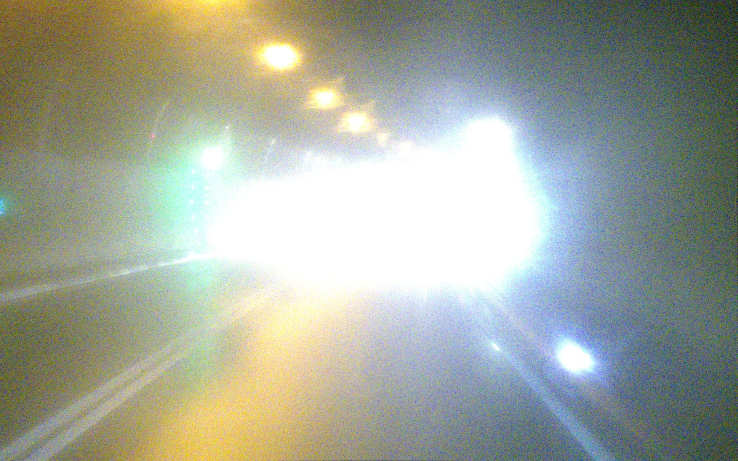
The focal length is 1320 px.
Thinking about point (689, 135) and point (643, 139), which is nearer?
point (689, 135)

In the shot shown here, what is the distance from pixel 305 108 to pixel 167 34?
22.2 meters

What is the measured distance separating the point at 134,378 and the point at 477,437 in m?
3.98

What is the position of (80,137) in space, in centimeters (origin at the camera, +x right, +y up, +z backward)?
(-644, 198, -2966)

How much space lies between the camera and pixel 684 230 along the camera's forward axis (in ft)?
45.2

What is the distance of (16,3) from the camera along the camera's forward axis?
20.8 m

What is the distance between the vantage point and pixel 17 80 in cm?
2451

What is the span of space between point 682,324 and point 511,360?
1835 mm

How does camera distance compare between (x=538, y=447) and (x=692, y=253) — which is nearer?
(x=538, y=447)

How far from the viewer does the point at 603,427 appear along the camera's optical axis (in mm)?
9121

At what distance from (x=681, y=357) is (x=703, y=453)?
494cm

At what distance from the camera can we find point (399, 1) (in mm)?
22673

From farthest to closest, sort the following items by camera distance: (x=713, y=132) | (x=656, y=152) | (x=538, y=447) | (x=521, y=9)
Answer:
(x=521, y=9) > (x=656, y=152) > (x=713, y=132) > (x=538, y=447)

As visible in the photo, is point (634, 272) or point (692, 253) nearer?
point (692, 253)

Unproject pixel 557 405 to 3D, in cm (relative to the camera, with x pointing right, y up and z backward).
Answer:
(146, -137, -1011)

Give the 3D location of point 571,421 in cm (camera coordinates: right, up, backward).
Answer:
(146, -138, -935)

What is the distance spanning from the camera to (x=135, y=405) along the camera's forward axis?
32.7ft

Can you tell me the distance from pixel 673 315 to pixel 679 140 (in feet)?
6.47

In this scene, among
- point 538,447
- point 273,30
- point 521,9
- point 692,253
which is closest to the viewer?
point 538,447

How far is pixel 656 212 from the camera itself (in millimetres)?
15374

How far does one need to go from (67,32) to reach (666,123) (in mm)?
13850

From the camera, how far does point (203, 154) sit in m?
43.3

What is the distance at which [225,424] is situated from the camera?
9236 mm
